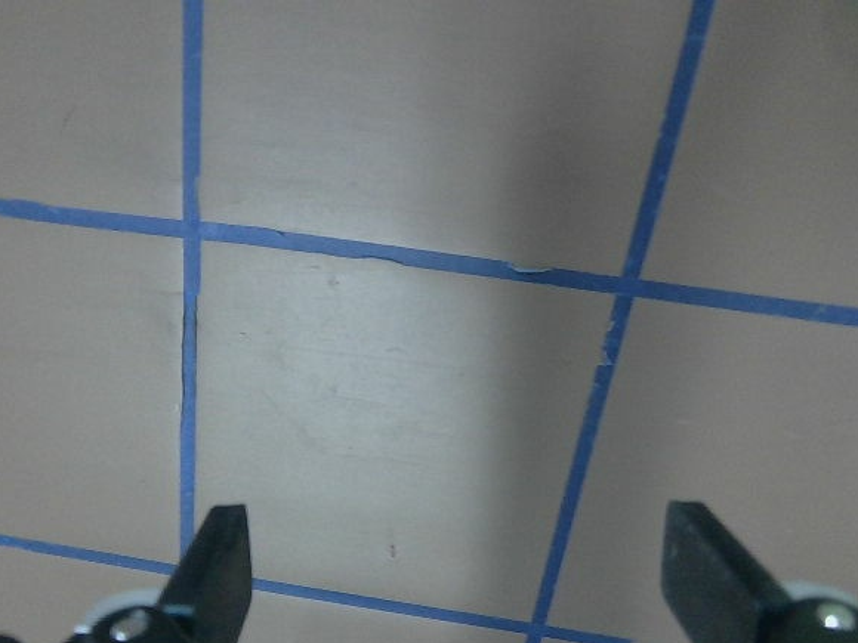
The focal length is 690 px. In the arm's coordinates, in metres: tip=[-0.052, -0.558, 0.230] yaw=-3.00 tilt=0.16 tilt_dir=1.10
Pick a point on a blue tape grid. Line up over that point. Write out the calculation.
Blue tape grid: pixel (625, 287)
Where the gripper would land: (474, 282)
Gap right in the image ≈ 0.080 m
Gap up in the image ≈ -0.001 m
Image right, in the arm's axes = (cos(yaw), sin(yaw)) = (cos(-3.00), sin(-3.00)) = (-0.990, -0.141)
Image up, in the arm's axes = (-sin(yaw), cos(yaw)) = (0.141, -0.990)
Move = gap right × image right + gap up × image up = 0.080 × (-0.990, -0.141) + (-0.001) × (0.141, -0.990) = (-0.079, -0.010) m
New position = tip + move = (-0.052, -0.558) + (-0.079, -0.010) = (-0.131, -0.568) m
Length of the move = √((-0.079)² + (-0.010)²) = 0.080 m
Already lined up (within 0.02 m)? 0.080 ≥ 0.02, so no
